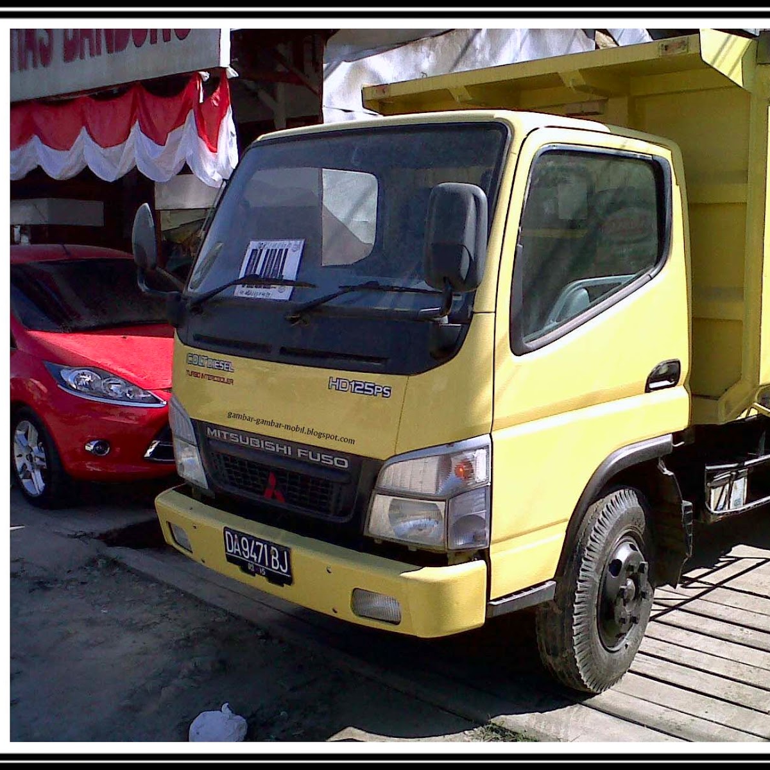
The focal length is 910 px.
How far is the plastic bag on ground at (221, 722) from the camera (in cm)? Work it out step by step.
Edges: (189, 725), (247, 725)
Physical size ≈ 21.8 cm
Apparent size = 247 − 189 = 58 px
Distance = focal length × physical size / apparent size = 910 × 21.8 / 58 = 342.0 cm
